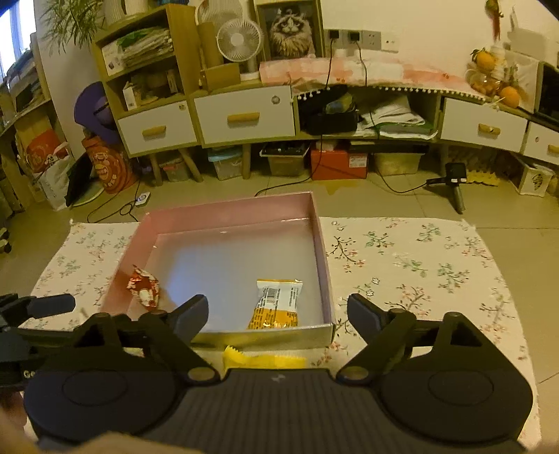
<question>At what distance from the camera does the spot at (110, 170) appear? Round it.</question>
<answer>114 cm.</answer>
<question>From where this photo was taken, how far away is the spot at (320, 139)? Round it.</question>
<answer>95 cm.</answer>
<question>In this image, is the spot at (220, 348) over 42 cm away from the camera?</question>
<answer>Nope.</answer>
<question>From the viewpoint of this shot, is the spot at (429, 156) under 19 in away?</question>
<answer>Nope.</answer>
